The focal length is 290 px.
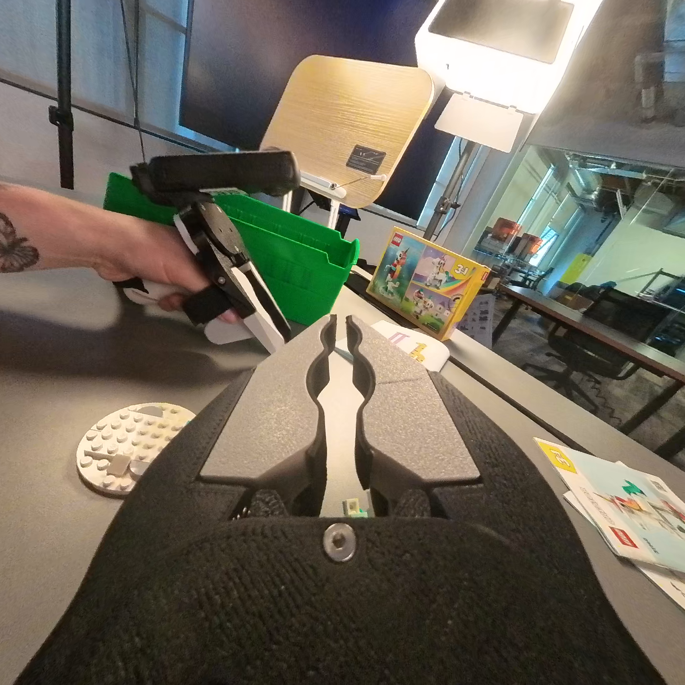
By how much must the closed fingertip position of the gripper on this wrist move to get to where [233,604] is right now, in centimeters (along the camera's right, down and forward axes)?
(-1.6, 5.3, -11.0)

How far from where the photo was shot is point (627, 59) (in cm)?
289.2

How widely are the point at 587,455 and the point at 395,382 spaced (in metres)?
0.391

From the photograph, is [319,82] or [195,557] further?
[319,82]

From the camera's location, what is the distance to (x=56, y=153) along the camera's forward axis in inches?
75.08

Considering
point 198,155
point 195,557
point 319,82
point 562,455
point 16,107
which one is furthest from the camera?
point 16,107

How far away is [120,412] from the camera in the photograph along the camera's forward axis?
18.1 centimetres

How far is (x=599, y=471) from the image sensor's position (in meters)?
0.322

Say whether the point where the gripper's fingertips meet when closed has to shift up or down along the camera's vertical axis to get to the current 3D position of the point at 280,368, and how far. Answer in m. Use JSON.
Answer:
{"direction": "down", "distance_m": 0.022}

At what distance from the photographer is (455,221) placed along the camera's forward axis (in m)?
4.927

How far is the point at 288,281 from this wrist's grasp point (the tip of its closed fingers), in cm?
21.9

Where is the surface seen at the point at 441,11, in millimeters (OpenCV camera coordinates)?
(138, -462, 400)

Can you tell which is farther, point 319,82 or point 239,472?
point 319,82

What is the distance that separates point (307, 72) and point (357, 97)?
0.157 meters

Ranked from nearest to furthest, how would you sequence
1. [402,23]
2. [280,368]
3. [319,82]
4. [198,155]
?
[280,368] → [198,155] → [319,82] → [402,23]

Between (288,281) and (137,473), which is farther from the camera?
(288,281)

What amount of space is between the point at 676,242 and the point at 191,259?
22.184 ft

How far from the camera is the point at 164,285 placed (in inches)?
9.78

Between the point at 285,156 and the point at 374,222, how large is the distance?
3823 millimetres

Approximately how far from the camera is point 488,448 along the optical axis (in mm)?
71

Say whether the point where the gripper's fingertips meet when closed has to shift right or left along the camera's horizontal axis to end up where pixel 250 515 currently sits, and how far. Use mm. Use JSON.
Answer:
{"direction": "left", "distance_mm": 18}

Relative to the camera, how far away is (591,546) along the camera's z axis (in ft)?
0.753

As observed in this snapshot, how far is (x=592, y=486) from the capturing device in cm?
29.4

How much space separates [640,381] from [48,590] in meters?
5.438

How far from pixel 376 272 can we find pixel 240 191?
385mm

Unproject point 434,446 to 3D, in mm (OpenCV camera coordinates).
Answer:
(23, 26, 71)

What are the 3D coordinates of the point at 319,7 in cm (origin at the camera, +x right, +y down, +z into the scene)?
(-9.5, -140.4, 120.4)
